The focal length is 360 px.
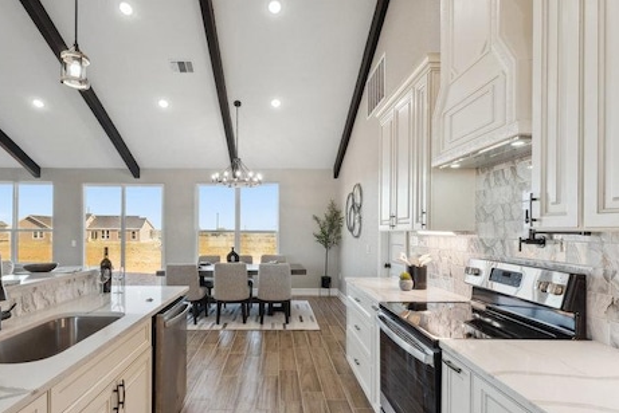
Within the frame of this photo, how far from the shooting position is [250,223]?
7807 mm

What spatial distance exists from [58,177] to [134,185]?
1657mm

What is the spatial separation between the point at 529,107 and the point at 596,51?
34 centimetres

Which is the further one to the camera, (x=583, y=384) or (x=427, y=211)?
(x=427, y=211)

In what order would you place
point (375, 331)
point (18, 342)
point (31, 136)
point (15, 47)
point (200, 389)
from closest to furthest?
point (18, 342)
point (375, 331)
point (200, 389)
point (15, 47)
point (31, 136)

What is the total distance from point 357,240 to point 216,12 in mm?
3929

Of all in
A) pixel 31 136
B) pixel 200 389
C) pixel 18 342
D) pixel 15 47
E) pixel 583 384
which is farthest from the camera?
pixel 31 136

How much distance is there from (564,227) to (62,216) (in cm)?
866

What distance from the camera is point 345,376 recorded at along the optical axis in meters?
3.28

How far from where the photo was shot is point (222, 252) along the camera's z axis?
768 cm

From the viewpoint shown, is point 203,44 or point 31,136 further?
point 31,136

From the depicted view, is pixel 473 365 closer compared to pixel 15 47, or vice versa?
pixel 473 365

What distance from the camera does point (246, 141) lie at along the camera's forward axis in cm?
700

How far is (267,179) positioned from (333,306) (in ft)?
10.2

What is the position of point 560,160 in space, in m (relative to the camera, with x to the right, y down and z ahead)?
(0.85, -0.15, 1.36)

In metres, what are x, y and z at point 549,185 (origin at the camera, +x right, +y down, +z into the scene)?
(0.85, -0.07, 1.40)

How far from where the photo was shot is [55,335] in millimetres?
1799

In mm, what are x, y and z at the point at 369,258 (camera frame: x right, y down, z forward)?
(839, 766, 5267)

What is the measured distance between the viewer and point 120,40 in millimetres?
4738

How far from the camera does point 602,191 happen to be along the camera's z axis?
1.19 metres

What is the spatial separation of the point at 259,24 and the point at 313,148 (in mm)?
2882

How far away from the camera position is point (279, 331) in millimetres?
4688

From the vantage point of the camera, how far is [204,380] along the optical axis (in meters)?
3.06
